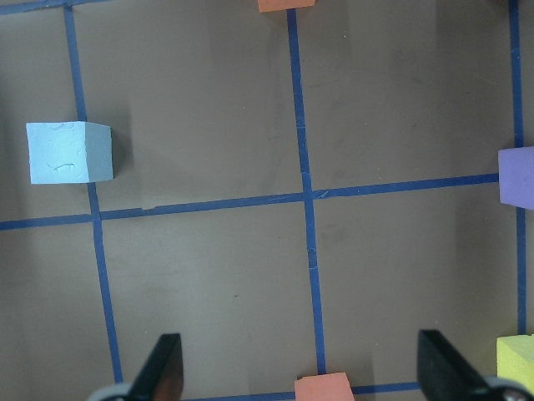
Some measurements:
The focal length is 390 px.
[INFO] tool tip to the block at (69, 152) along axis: 23.1 centimeters
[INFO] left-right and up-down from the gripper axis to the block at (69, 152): 20.8 centimeters to the left, 8.0 centimeters up
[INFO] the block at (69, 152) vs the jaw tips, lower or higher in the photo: higher
